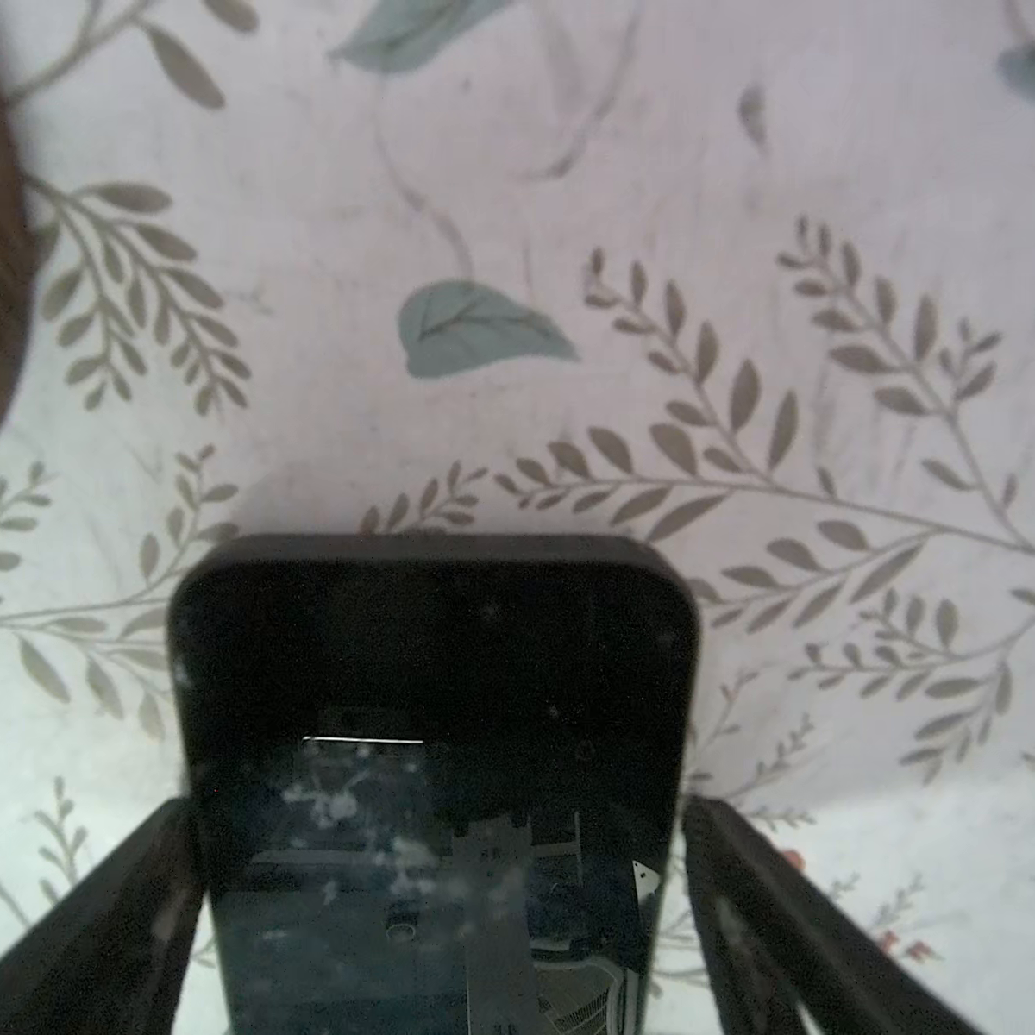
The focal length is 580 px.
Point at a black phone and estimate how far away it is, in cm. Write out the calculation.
Position in the image: (432, 682)
Edges: (188, 784), (679, 784)
Apparent span = 679 - 188 = 491 px
Real span ≈ 7.1 cm
Depth = focal length × real span / apparent span = 580 × 7.1 / 491 = 8.4 cm
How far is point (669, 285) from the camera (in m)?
0.07
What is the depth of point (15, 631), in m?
0.09
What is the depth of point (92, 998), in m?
0.07
